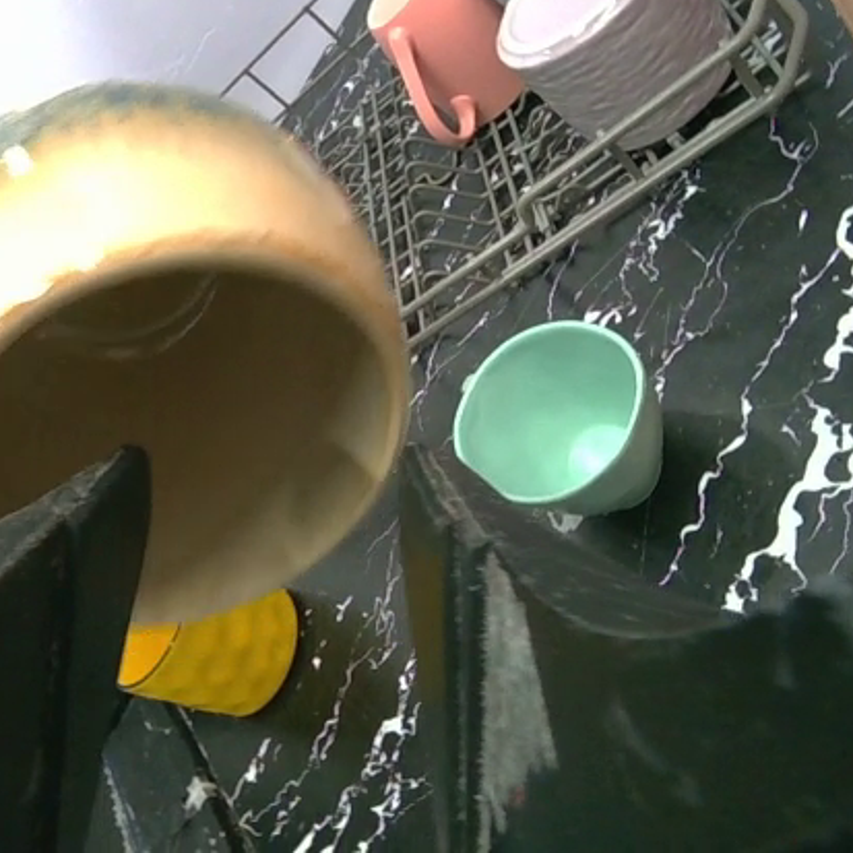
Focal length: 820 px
The mint cup at pixel (x=560, y=416) measures 9.3 centimeters across.
In camera coordinates, the dish rack has a depth of 55.0 centimeters.
In the depth comparison of the yellow cup at pixel (x=211, y=651) and the cream mug, the closer one is the cream mug.
